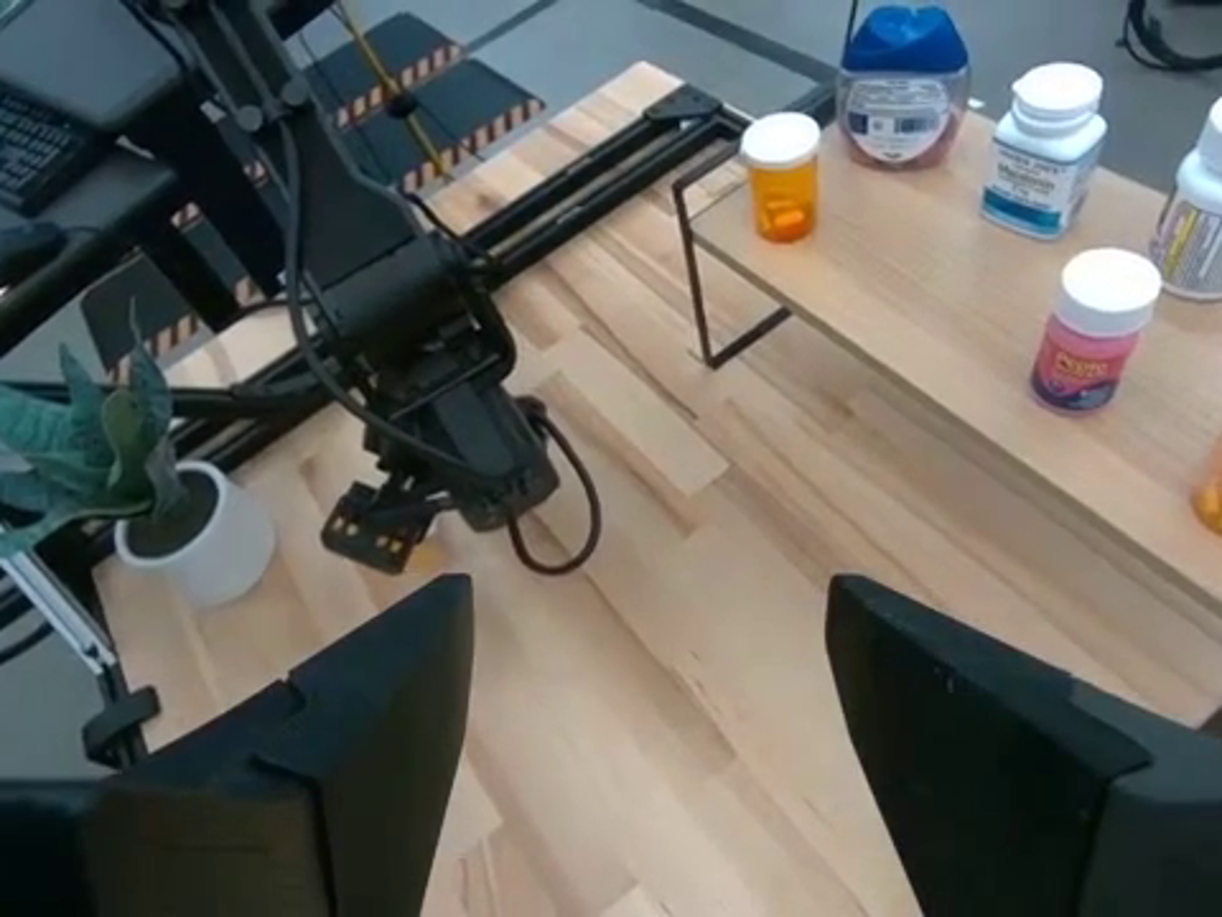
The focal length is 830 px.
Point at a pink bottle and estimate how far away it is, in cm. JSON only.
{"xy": [1111, 278], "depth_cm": 35.9}
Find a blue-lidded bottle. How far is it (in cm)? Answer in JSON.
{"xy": [902, 80], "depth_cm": 48.4}
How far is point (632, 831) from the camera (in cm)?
49.3
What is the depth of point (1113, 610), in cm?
49.7
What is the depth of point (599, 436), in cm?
66.7
